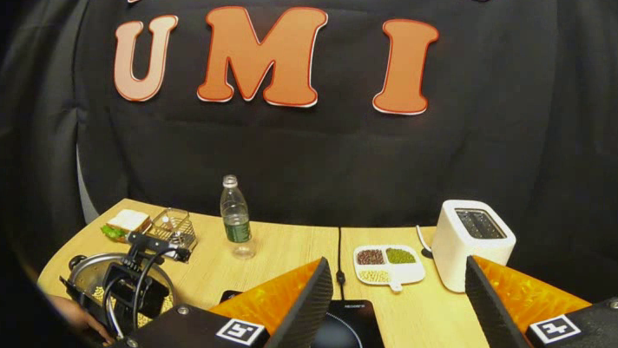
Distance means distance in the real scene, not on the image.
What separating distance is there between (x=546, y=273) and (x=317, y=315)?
893 mm

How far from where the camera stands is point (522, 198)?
0.683m

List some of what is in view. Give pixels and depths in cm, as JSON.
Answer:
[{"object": "toaster", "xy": [476, 239], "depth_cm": 38.9}, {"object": "bottle", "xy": [236, 222], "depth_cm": 60.2}]

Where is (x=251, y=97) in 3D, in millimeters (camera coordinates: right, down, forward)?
(-151, -203, 654)

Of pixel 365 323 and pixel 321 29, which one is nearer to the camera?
pixel 365 323

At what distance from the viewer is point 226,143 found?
0.709 meters

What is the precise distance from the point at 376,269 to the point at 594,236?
0.612 m

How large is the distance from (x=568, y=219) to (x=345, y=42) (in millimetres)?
839

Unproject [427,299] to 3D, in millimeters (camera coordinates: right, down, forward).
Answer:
(201, 283, 449)

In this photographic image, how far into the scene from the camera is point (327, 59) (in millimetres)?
606

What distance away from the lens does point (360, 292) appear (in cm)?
49.4

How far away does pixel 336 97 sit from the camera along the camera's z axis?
637 mm

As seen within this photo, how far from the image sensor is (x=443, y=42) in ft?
1.825

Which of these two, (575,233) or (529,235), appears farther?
(529,235)

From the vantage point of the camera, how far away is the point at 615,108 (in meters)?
0.350

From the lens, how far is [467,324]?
364 mm

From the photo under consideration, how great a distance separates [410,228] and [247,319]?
0.711m

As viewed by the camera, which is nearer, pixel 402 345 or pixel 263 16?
pixel 402 345
